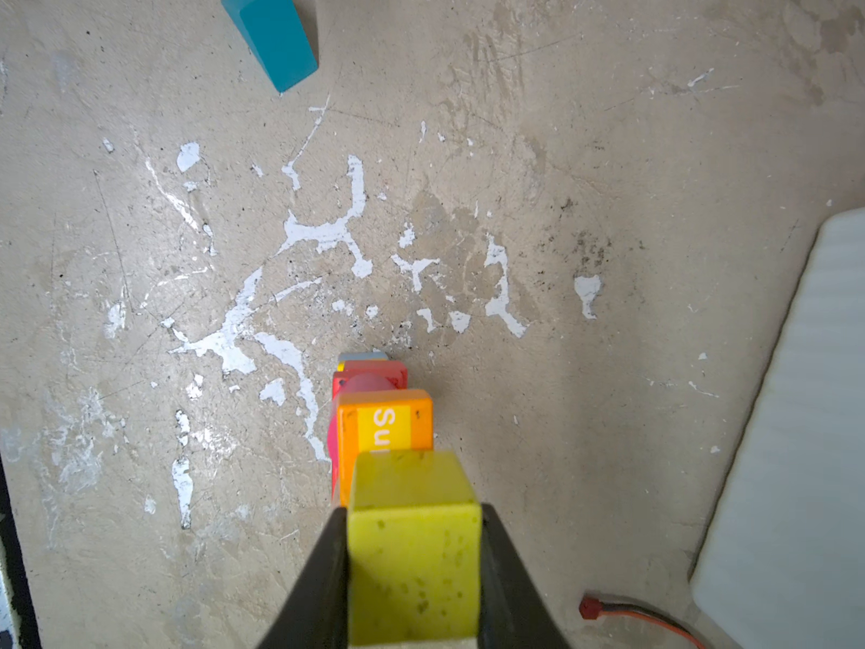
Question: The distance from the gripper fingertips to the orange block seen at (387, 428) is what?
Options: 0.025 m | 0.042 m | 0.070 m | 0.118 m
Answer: 0.025 m

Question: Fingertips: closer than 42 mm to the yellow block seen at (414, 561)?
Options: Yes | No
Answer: Yes

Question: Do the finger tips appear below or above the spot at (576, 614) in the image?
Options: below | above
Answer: above

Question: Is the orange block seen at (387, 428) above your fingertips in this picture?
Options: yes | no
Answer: yes

